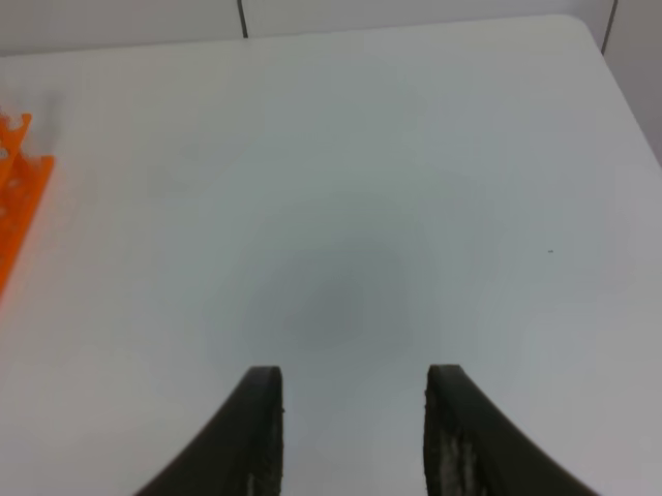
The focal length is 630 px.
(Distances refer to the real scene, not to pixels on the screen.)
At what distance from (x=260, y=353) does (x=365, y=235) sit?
0.424 ft

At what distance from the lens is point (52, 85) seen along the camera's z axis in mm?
644

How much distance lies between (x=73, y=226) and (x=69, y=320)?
9.4 cm

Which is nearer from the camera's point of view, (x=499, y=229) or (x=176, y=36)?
(x=499, y=229)

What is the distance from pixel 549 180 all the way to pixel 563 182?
0.42 inches

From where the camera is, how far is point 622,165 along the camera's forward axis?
0.531 metres

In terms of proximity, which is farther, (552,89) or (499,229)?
(552,89)

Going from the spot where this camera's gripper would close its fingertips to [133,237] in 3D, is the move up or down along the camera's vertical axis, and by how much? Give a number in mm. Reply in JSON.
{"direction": "up", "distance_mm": 39}

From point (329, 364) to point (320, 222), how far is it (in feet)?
0.426

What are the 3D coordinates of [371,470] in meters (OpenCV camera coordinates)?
(0.023, 0.132, 0.375)

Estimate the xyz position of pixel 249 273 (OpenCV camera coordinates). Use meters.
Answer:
(-0.063, 0.019, 0.476)

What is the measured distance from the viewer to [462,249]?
0.481m

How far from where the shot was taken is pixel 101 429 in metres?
0.095

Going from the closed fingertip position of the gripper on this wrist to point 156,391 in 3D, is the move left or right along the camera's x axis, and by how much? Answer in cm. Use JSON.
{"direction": "left", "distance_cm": 11.8}

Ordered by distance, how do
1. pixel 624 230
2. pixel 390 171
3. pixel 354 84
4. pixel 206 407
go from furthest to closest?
pixel 354 84
pixel 390 171
pixel 624 230
pixel 206 407

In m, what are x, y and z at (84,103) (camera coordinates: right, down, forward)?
(-0.244, -0.142, 0.622)

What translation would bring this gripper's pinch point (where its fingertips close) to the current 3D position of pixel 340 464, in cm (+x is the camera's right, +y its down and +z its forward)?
(0.2, 9.9, 25.8)

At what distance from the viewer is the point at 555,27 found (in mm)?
670

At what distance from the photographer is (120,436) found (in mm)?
101

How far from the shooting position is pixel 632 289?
0.450m

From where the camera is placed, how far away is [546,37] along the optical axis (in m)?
0.658

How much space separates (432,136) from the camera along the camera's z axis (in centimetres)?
56.7

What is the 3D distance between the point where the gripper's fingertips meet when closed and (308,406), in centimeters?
29.2

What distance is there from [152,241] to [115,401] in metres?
0.416

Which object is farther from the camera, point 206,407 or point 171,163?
point 171,163

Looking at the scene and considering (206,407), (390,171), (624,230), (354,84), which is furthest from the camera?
(354,84)

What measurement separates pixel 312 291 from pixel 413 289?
0.073m
